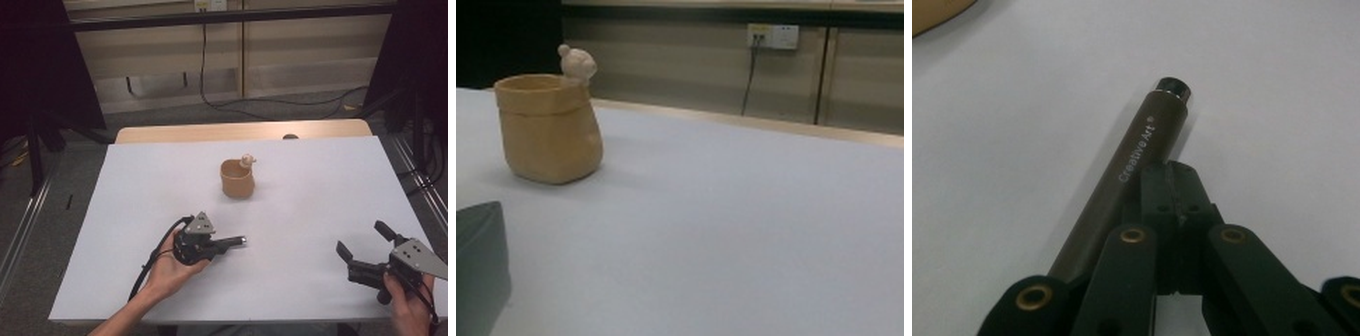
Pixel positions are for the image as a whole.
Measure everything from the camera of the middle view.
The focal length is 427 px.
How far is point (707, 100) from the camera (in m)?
1.66
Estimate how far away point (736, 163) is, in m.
0.39
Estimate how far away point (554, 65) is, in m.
1.55
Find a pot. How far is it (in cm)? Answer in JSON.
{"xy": [550, 129], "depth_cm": 33.2}
